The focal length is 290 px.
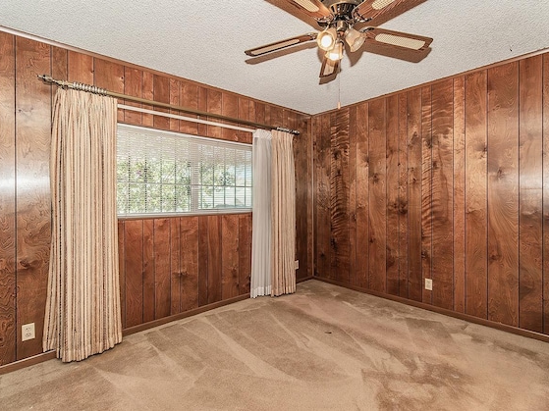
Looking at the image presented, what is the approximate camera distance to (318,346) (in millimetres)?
2446

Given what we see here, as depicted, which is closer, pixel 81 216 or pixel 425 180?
pixel 81 216

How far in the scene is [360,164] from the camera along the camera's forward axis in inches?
149

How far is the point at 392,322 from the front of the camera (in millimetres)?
2885

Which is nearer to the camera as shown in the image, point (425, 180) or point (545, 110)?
point (545, 110)

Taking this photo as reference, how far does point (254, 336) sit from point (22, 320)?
1772 millimetres

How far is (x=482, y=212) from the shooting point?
281cm

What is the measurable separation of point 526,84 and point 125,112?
3.54m

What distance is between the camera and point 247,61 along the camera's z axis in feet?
8.65

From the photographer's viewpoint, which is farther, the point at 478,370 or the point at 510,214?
the point at 510,214

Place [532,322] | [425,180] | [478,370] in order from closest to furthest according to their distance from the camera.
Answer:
[478,370], [532,322], [425,180]

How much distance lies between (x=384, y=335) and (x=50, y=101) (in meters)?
3.37

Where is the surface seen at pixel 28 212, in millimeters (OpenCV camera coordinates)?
(-1833, 51, 2207)

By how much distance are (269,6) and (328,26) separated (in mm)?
501

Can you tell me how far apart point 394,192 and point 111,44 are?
3.14 meters

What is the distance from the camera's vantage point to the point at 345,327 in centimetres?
279

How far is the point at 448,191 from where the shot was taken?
3.03m

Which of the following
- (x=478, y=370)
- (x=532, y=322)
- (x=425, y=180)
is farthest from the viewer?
(x=425, y=180)

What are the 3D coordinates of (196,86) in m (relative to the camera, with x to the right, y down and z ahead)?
(-0.82, -1.26, 3.11)

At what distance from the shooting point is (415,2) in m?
1.64

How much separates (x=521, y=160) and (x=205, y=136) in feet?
9.82

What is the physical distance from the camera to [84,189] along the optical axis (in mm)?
2305

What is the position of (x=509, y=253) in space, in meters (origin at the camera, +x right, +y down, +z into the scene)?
(2.13, 0.44, 2.66)
